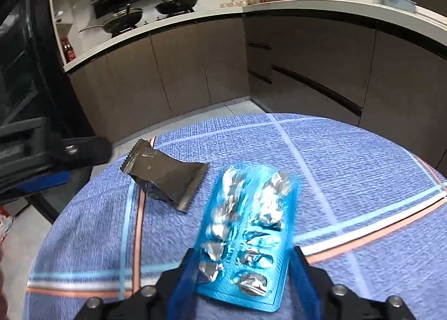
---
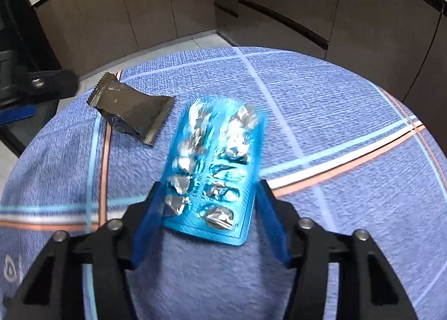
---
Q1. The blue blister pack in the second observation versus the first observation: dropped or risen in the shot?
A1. risen

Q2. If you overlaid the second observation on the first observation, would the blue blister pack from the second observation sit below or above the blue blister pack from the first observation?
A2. above

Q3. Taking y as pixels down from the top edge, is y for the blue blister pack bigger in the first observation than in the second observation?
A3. yes

